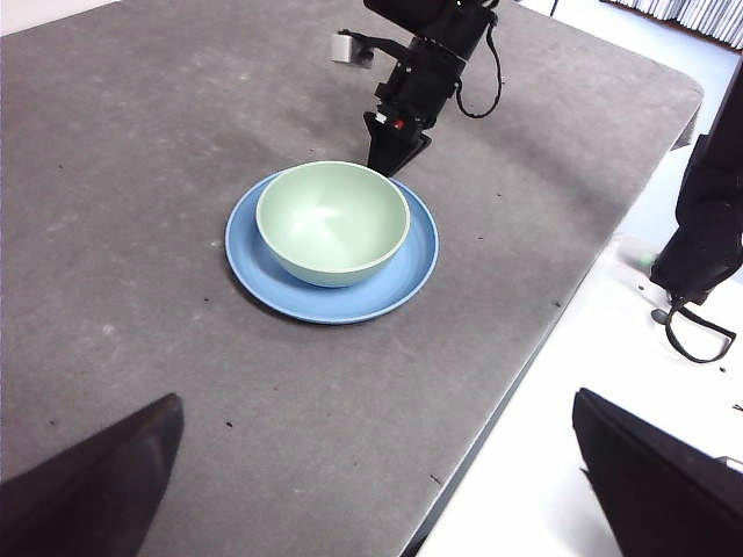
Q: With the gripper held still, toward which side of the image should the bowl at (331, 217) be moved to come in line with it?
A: Right
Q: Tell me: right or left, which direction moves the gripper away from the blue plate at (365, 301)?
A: Right
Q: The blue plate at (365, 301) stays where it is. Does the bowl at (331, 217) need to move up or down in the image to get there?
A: Down
